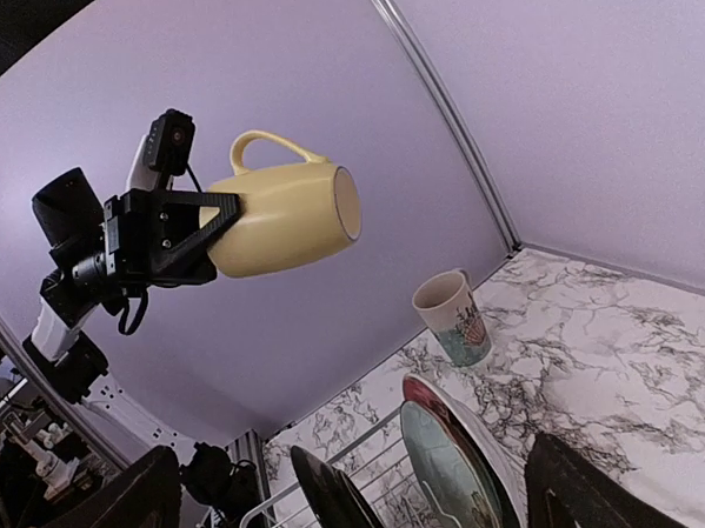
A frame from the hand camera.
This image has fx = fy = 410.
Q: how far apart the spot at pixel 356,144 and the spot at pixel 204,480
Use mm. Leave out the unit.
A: 657
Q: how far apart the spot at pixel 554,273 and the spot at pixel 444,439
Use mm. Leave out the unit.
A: 507
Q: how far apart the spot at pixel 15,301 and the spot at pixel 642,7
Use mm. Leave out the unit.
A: 1102
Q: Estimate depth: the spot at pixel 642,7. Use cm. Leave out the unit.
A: 31.2
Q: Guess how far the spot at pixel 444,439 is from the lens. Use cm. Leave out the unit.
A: 32.1
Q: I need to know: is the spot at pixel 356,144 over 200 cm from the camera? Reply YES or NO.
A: NO.
